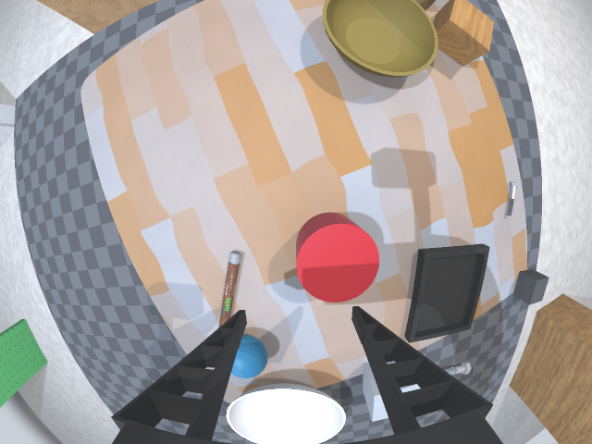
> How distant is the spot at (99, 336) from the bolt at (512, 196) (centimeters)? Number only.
52.2
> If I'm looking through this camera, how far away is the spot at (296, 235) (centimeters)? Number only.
20.4
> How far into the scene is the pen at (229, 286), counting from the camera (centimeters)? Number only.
20.2
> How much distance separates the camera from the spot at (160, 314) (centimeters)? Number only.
21.9
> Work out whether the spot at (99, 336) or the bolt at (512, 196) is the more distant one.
spot at (99, 336)
